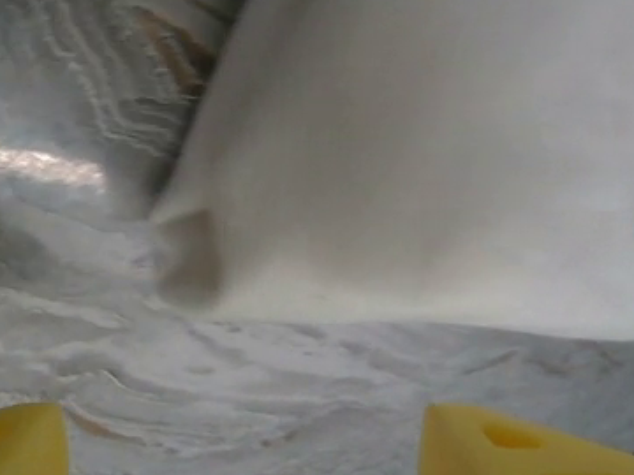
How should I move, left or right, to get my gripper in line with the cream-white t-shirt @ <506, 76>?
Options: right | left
right
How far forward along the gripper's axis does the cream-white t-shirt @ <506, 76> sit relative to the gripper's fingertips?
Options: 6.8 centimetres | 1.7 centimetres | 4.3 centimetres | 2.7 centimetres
2.7 centimetres
